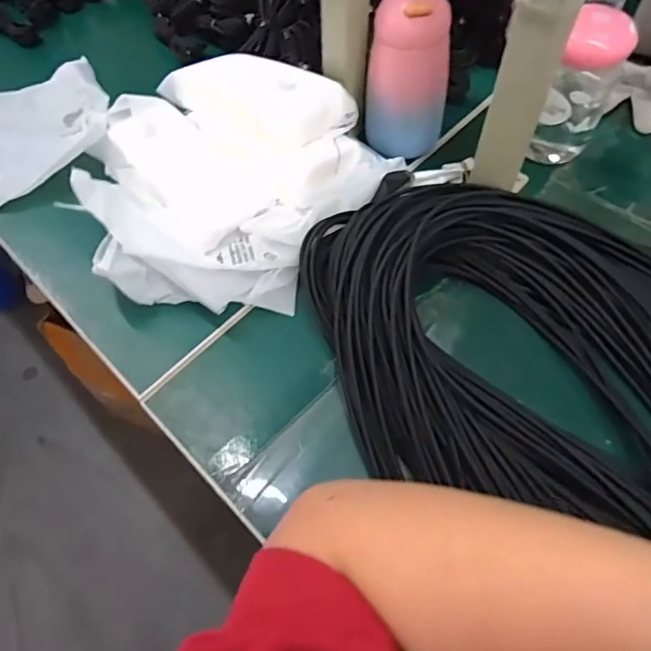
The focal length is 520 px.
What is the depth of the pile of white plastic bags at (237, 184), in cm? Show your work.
Edge pixels: (72, 169), (395, 169)
Physical span ≈ 29.5 cm
Span in the image = 395 - 72 = 323 px
Depth = focal length × physical span / span in the image = 520 × 29.5 / 323 = 47.5 cm
